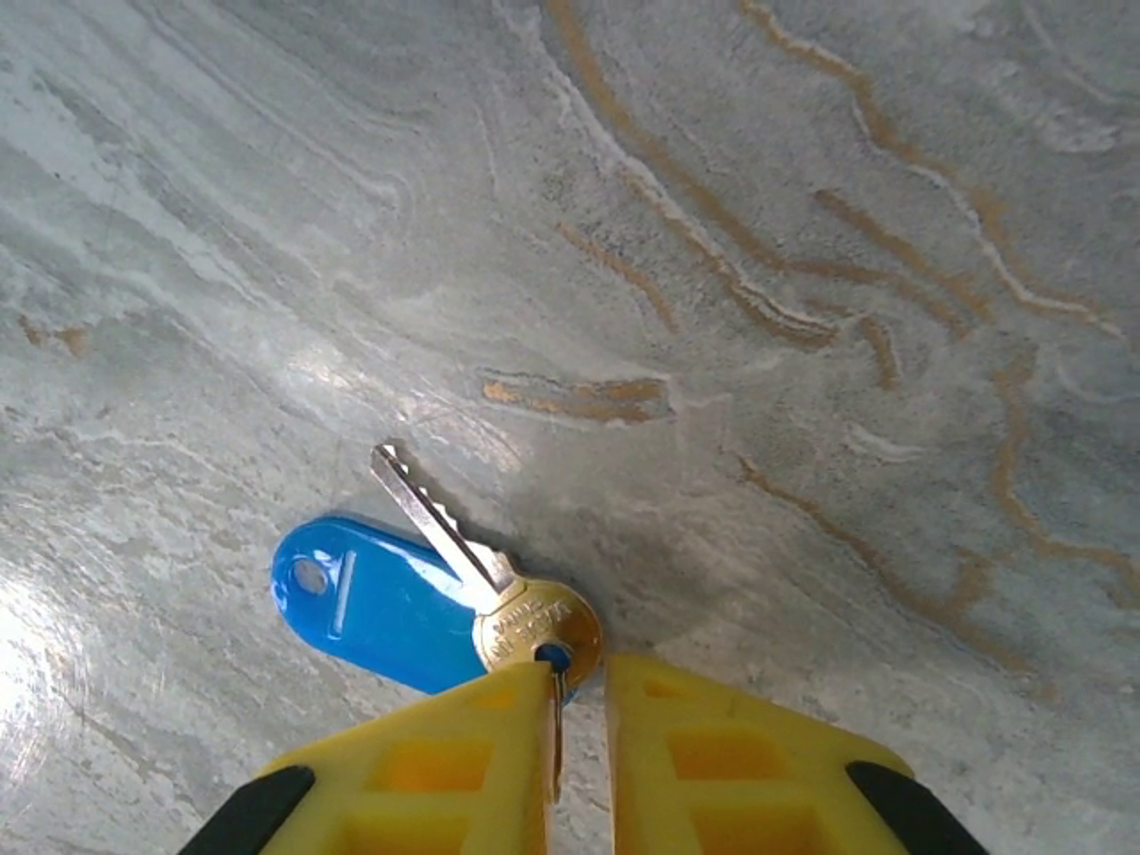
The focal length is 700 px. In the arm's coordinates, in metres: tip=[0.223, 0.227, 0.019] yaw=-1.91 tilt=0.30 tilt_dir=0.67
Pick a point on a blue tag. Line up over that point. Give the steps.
Blue tag: pixel (366, 597)
Where the gripper would land: (586, 675)
Gap right in the picture ≈ -0.034 m
Gap up in the picture ≈ 0.008 m
Picture right, in the arm's axes = (cos(yaw), sin(yaw)) = (cos(-1.91), sin(-1.91)) = (-0.333, -0.943)
Picture up, in the arm's axes = (-sin(yaw), cos(yaw)) = (0.943, -0.333)
Move = gap right × picture right + gap up × picture up = -0.034 × (-0.333, -0.943) + 0.008 × (0.943, -0.333) = (0.019, 0.029) m
Goal = tip + move = (0.223, 0.227) + (0.019, 0.029) = (0.242, 0.256) m
Distance to move = √(0.019² + 0.029²) = 0.035 m
Lined up to begin with (within 0.02 m)? 0.035 ≥ 0.02, so no
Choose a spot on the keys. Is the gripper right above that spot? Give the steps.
Keys: pixel (446, 524)
Where the gripper would land: (586, 675)
Gap right in the picture ≈ -0.020 m
Gap up in the picture ≈ 0.021 m
Picture right, in the arm's axes = (cos(yaw), sin(yaw)) = (cos(-1.91), sin(-1.91)) = (-0.333, -0.943)
Picture up, in the arm's axes = (-sin(yaw), cos(yaw)) = (0.943, -0.333)
Move = gap right × picture right + gap up × picture up = -0.020 × (-0.333, -0.943) + 0.021 × (0.943, -0.333) = (0.026, 0.012) m
Goal = tip + move = (0.223, 0.227) + (0.026, 0.012) = (0.249, 0.239) m
Distance to move = √(0.026² + 0.012²) = 0.029 m
Lined up (within 0.02 m)? 0.029 ≥ 0.02, so no
